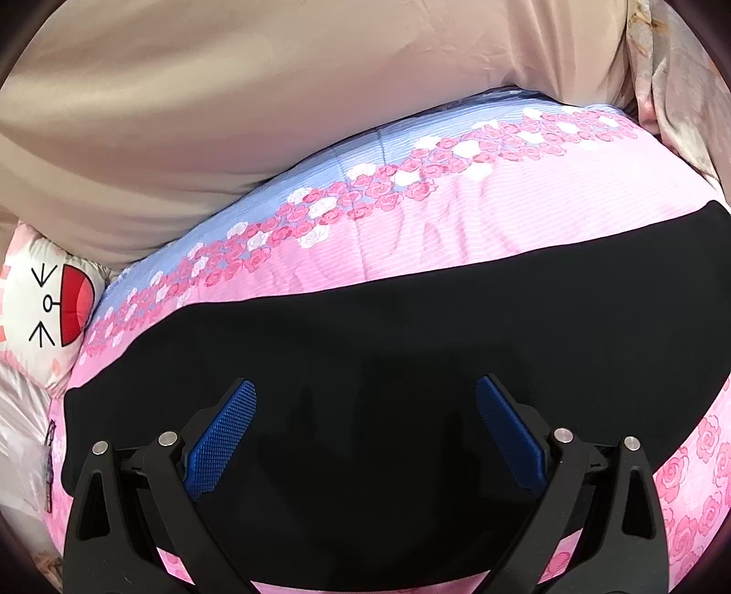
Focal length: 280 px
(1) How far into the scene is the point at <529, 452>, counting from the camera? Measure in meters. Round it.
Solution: 0.06 m
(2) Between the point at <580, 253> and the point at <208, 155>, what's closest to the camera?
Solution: the point at <580, 253>
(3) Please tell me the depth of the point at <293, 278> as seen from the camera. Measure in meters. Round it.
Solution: 0.26 m
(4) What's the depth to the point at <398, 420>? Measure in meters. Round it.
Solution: 0.14 m
